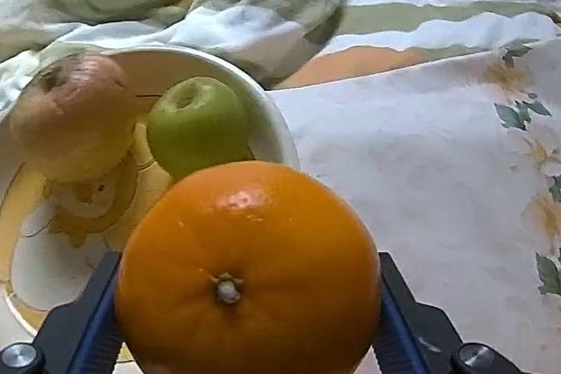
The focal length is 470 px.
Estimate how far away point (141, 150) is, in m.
0.272
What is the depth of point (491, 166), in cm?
23.4
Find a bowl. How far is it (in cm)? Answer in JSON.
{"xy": [31, 242], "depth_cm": 25.0}
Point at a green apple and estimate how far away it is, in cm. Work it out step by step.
Position in the image: (198, 123)
Opposite edges: (147, 139), (246, 111)
Apparent size = √((246 - 147)² + (139 - 111)²) = 103 px
Physical size ≈ 5.0 cm
Distance = focal length × physical size / apparent size = 470 × 5.0 / 103 = 22.8 cm
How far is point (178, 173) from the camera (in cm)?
22.7
